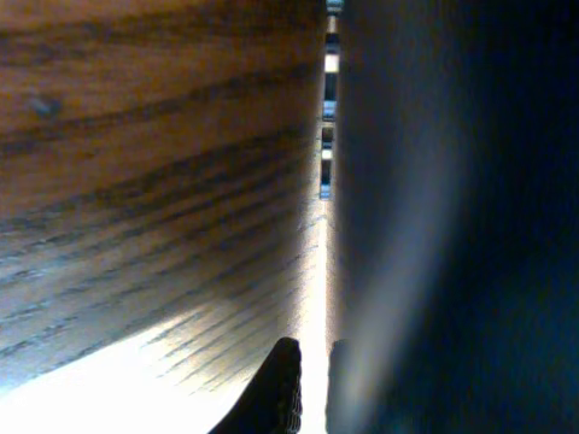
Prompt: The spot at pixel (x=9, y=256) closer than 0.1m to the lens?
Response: yes

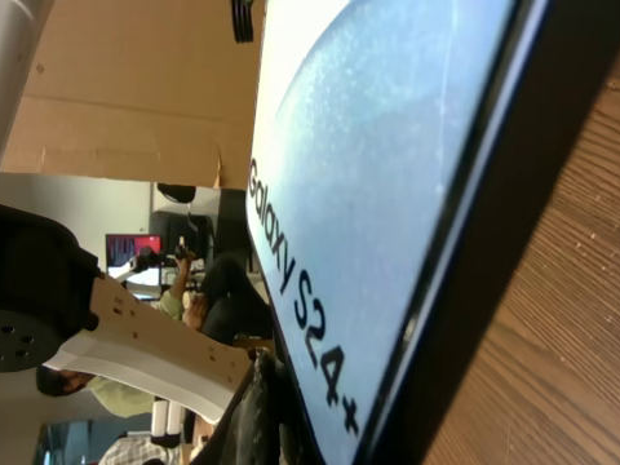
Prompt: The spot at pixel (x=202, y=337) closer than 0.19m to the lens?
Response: no

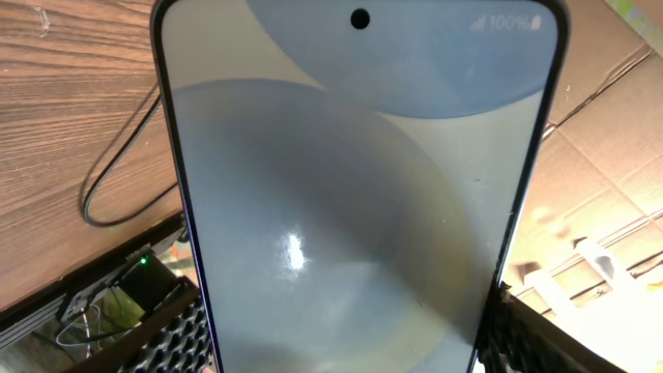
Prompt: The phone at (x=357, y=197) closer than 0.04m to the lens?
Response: no

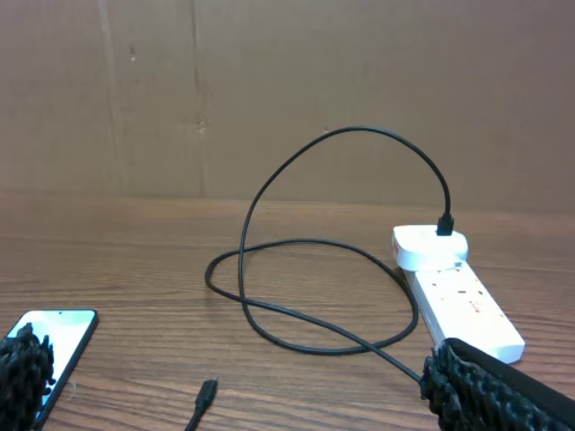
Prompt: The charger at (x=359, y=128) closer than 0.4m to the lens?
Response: no

